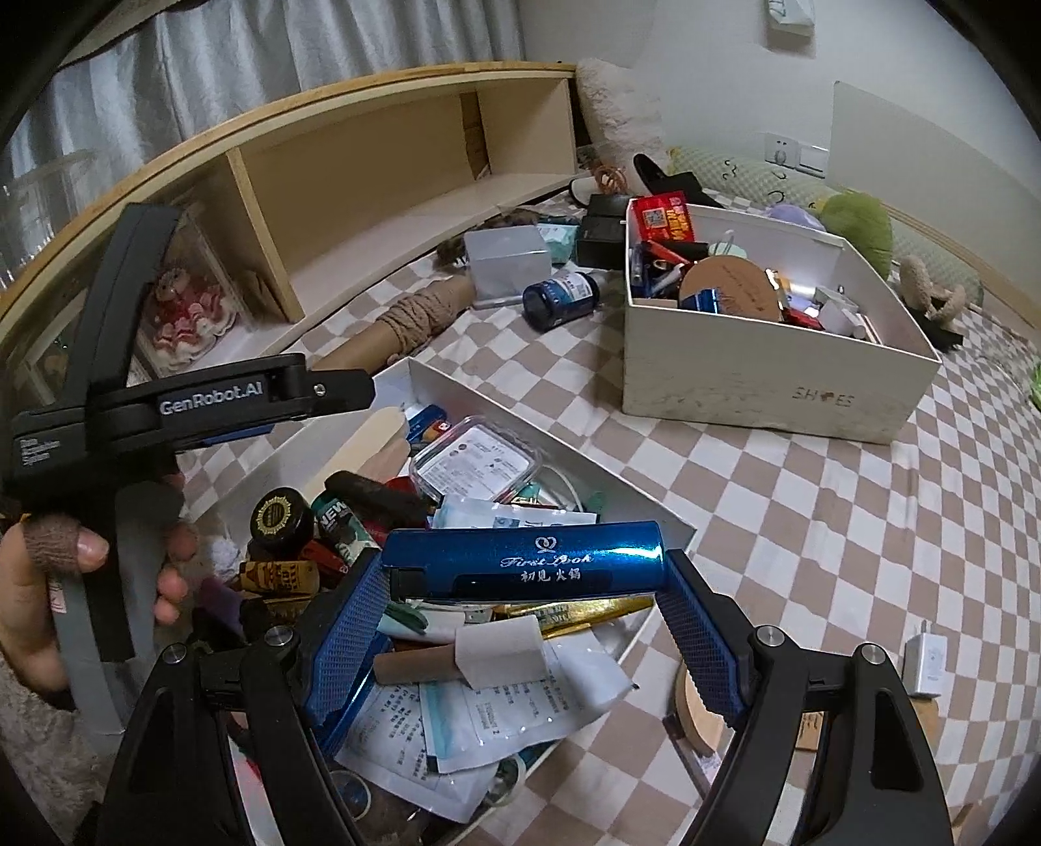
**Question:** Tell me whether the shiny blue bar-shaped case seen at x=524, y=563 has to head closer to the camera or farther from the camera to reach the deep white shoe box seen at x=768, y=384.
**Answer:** farther

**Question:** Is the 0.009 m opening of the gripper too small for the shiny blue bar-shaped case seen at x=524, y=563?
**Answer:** yes

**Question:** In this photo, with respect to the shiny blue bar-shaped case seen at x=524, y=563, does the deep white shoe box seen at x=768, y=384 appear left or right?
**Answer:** right

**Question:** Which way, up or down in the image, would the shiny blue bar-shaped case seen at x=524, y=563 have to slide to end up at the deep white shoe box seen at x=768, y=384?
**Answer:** up

